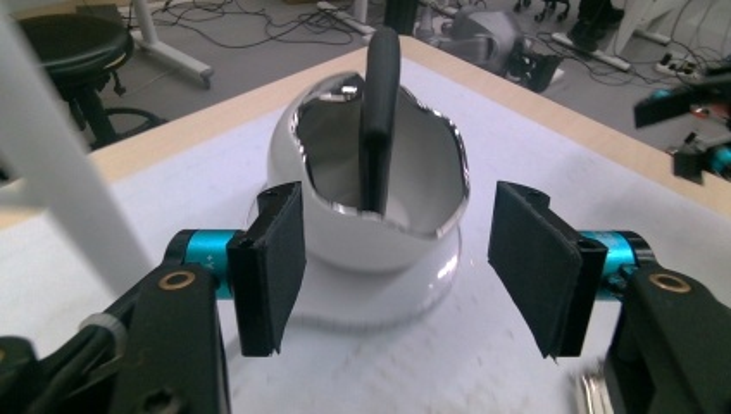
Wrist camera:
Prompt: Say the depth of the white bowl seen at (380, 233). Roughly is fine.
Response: 20 cm

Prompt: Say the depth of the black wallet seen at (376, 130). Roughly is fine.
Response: 17 cm

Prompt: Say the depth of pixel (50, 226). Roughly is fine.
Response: 27 cm

